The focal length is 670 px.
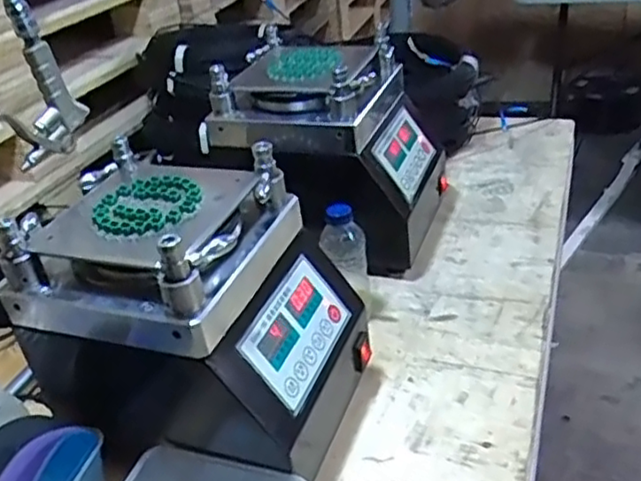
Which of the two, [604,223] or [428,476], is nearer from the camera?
[428,476]

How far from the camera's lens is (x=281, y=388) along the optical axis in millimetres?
616

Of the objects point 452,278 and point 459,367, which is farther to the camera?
point 452,278

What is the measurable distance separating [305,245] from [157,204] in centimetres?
16.1

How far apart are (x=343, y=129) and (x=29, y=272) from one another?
1.371 feet

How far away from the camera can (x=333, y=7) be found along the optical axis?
2279mm

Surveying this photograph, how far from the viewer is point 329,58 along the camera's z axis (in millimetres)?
927

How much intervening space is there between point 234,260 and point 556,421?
132.5cm

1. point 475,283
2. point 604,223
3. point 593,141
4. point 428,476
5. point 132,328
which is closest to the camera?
point 132,328

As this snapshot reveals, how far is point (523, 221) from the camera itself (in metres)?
1.04

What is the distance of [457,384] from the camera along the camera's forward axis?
2.561ft

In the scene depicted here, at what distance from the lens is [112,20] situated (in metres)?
1.40

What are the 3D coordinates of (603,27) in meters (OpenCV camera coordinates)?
(1.020, -0.769, 2.435)

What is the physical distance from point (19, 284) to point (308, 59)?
49.5 centimetres

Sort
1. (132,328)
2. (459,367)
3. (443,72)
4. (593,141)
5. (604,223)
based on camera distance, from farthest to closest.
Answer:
1. (593,141)
2. (604,223)
3. (443,72)
4. (459,367)
5. (132,328)

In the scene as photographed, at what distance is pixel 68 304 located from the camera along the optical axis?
59.9cm

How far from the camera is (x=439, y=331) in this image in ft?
2.81

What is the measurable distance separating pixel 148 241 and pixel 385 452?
13.11 inches

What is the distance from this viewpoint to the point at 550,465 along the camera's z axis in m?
1.58

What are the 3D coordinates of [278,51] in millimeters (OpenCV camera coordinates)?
(-63, -281, 1002)

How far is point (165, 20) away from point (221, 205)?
965 millimetres

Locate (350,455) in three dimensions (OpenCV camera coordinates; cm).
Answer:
(3.1, 22.5, 70.9)

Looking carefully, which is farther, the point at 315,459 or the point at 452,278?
the point at 452,278
